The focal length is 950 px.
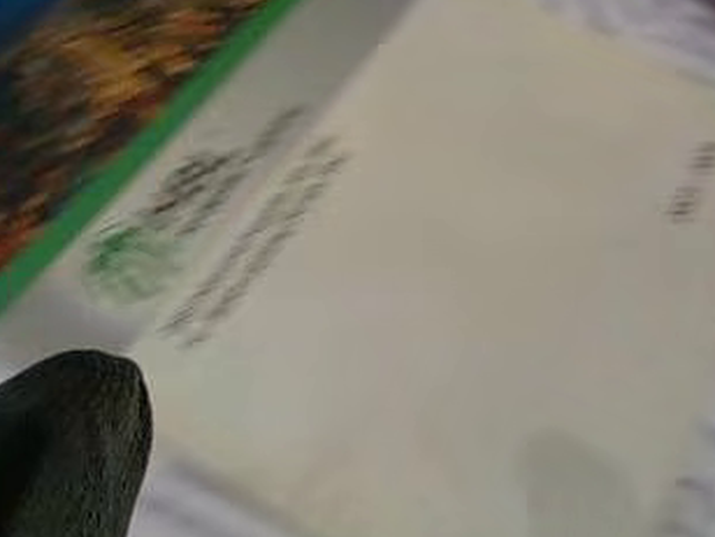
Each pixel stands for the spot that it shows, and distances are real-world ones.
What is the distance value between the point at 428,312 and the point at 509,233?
0.114 feet

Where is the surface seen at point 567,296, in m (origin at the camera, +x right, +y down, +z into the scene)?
(0.056, 0.008, 0.246)

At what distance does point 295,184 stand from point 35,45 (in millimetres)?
86

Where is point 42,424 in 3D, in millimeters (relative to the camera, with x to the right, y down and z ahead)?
(-26, 13, 79)

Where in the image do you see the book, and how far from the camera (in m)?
(333,259), 0.243 m

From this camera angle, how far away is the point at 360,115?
0.269 m

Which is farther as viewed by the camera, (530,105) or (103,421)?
(530,105)

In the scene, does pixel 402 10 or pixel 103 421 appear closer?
pixel 103 421

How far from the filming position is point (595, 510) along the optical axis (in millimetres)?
219

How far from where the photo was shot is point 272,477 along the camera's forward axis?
213 mm

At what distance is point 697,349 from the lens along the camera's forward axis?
24.4 cm

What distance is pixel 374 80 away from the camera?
27.6 centimetres

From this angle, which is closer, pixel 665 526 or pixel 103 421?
pixel 103 421

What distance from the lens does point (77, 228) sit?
24.0cm

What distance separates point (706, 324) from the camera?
248 millimetres

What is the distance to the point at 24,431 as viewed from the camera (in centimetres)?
7.7

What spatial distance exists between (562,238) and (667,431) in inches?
2.31

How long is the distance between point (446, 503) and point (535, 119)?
0.119 m
